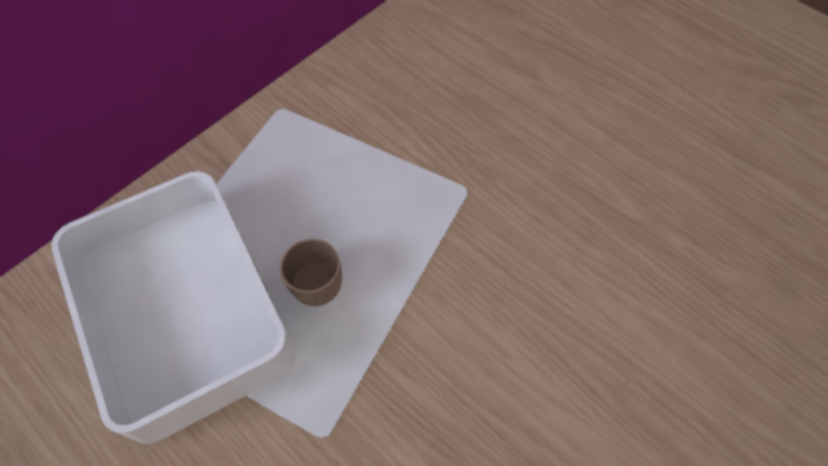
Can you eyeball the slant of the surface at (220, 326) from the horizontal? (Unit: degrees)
0
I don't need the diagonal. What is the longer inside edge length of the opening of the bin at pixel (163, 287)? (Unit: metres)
0.209
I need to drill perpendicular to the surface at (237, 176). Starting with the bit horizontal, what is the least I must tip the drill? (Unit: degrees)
90
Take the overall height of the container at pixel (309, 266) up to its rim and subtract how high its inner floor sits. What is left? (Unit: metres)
0.040
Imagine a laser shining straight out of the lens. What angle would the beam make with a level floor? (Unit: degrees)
61
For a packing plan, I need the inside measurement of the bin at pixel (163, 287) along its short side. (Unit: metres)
0.149
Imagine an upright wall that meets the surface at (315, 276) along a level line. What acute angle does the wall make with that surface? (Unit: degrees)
90
